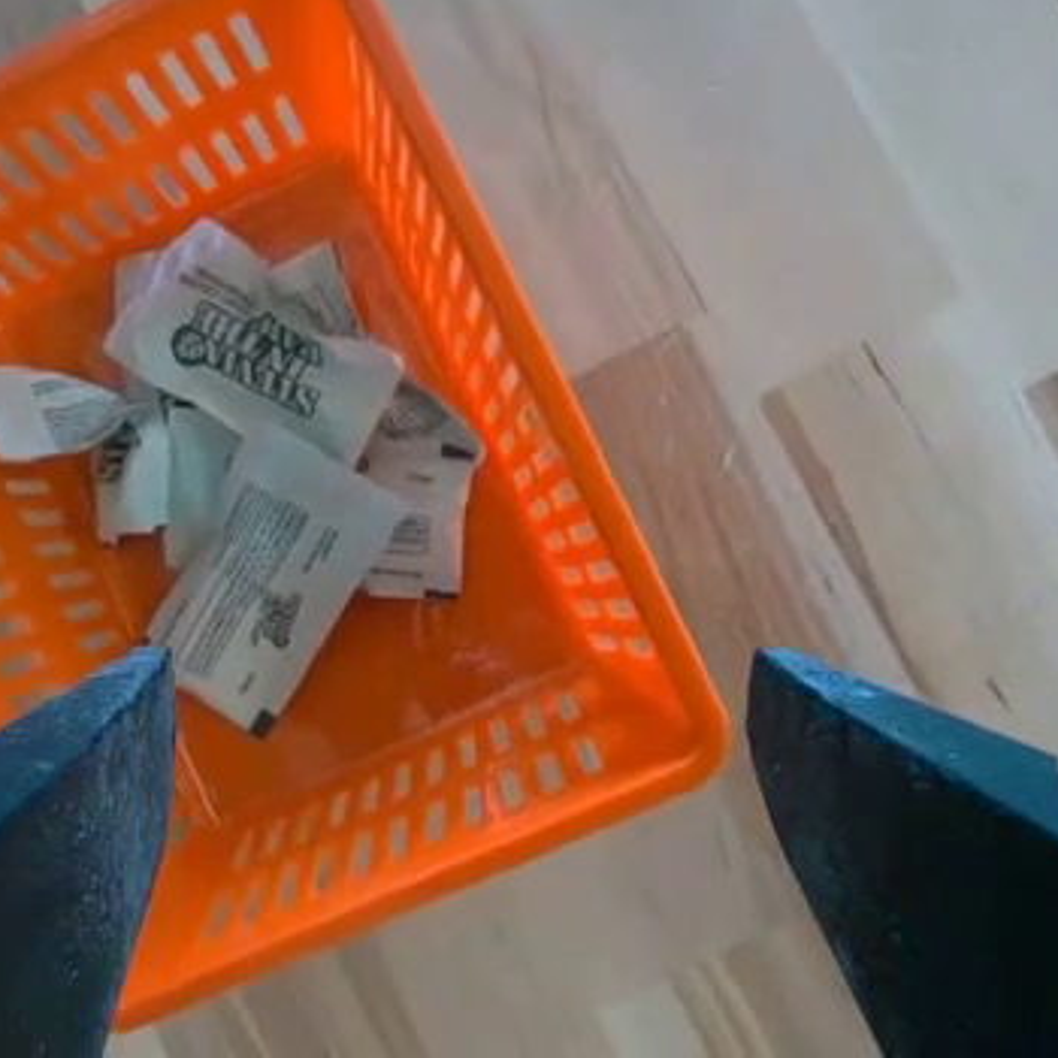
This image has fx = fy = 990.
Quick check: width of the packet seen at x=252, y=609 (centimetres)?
2.9 centimetres.
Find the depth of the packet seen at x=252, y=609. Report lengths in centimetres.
20.0 centimetres.
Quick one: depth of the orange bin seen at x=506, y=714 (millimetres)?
202 millimetres.
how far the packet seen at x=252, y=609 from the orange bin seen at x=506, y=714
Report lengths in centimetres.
5.6 centimetres.
